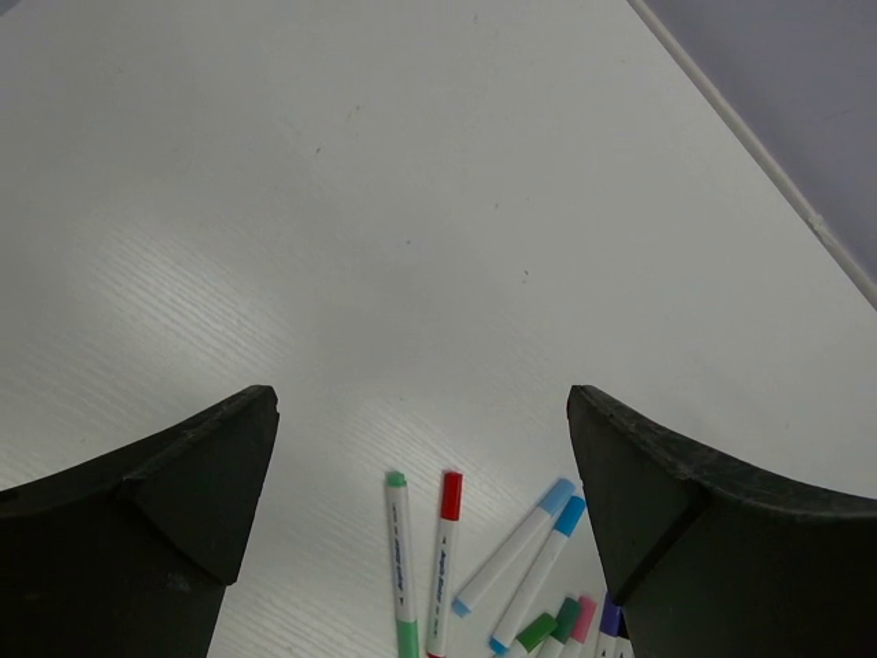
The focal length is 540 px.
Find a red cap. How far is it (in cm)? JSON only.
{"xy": [452, 490], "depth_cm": 35.7}
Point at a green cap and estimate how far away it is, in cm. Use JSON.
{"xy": [543, 624], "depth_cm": 37.9}
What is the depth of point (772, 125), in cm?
51.9
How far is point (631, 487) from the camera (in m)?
0.10
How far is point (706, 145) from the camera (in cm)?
49.4
